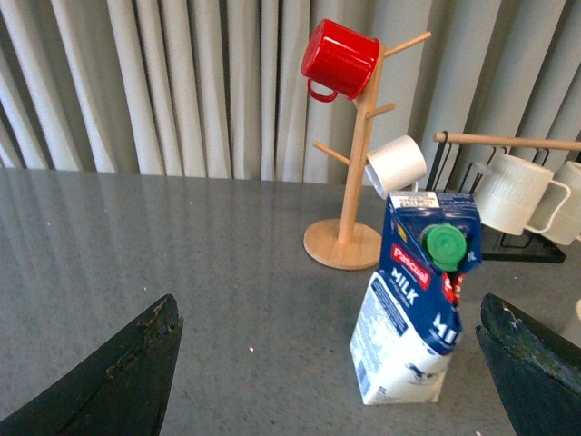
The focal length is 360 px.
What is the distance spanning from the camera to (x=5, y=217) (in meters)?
0.577

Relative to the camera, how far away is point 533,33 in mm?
589

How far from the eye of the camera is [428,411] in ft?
1.127

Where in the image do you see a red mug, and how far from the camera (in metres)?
(338, 59), 0.392 metres

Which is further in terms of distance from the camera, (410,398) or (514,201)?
(514,201)

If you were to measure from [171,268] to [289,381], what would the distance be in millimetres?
233

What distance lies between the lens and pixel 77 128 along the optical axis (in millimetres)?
726

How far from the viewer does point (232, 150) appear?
734mm

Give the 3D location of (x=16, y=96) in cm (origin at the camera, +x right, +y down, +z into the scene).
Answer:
(-51.6, -23.9, 67.7)

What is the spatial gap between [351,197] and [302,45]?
0.948 feet

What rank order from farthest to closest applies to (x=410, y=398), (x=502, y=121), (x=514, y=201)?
(x=502, y=121)
(x=514, y=201)
(x=410, y=398)

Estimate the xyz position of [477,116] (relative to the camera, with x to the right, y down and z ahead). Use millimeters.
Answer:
(364, -208, 702)

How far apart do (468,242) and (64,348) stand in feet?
1.314

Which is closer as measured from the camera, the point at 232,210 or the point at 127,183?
the point at 232,210

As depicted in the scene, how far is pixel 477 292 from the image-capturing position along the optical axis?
501 millimetres

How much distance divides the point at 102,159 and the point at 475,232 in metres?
0.718

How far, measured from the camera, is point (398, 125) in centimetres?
68.0

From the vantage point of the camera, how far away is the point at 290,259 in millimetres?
533
